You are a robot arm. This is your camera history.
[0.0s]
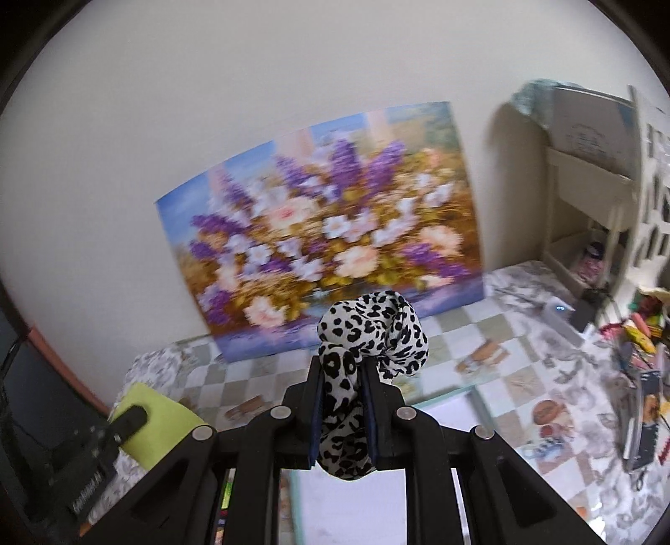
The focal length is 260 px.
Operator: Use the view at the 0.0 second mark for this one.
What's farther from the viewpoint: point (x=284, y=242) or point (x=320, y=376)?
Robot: point (x=284, y=242)
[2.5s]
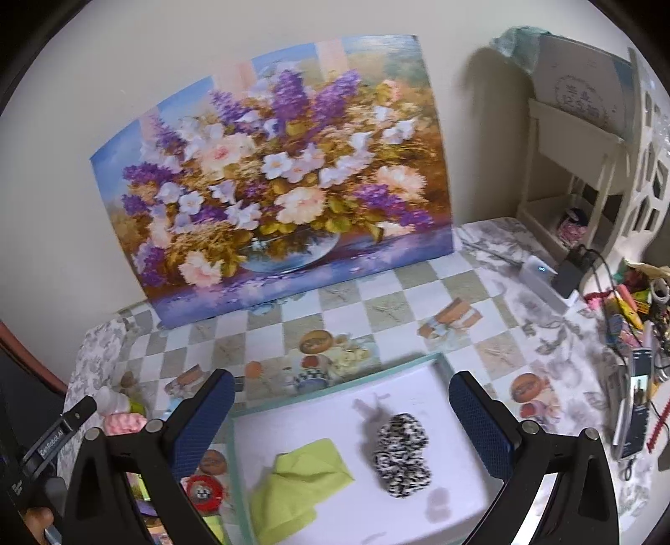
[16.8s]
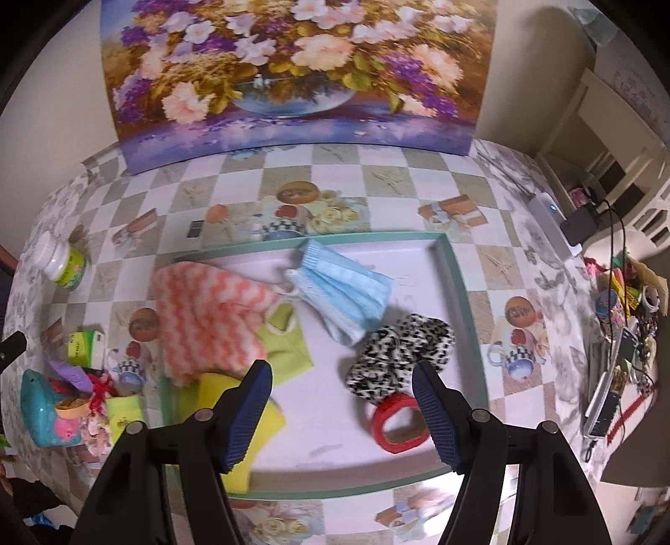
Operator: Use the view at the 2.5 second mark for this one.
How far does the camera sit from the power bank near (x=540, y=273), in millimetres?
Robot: 333 mm
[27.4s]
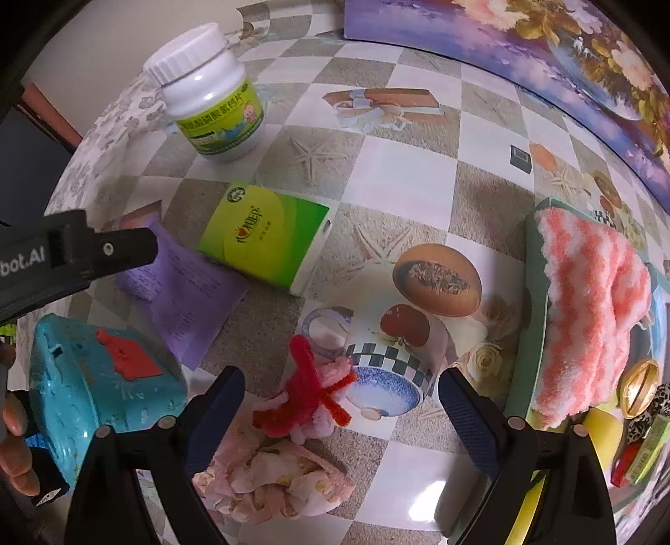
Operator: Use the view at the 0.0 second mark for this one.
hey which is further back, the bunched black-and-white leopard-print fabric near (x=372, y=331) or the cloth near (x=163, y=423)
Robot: the cloth
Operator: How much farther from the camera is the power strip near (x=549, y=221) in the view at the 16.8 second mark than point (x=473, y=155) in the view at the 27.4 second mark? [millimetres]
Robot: 143 mm
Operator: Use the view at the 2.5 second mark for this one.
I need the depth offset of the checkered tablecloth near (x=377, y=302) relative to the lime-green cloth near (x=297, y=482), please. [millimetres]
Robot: 166 mm
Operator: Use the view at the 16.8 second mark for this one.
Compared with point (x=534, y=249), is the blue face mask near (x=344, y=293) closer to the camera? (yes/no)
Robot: yes
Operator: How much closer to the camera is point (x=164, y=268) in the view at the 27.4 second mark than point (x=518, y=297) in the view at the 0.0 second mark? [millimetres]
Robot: 315 mm
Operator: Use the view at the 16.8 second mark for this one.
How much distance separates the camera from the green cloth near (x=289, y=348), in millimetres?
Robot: 227 mm
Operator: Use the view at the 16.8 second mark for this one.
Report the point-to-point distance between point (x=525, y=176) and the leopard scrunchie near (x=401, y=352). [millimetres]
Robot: 430 mm
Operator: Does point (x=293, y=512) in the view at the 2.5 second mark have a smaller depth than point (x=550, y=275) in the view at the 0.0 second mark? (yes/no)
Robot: yes
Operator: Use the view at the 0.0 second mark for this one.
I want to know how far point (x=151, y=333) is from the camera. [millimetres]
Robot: 648 mm
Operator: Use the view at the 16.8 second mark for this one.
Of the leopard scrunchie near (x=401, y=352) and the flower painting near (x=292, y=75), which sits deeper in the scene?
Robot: the flower painting
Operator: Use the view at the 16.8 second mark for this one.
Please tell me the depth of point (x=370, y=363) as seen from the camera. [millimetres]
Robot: 209 mm
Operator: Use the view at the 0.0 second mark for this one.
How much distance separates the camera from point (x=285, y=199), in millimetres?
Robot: 412 mm
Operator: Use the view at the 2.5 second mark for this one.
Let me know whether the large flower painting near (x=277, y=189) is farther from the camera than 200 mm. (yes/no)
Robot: yes
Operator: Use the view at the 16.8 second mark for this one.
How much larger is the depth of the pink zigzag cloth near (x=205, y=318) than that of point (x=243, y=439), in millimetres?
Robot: 117 mm
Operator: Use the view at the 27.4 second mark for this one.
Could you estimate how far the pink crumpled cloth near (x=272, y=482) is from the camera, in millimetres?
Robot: 99 mm
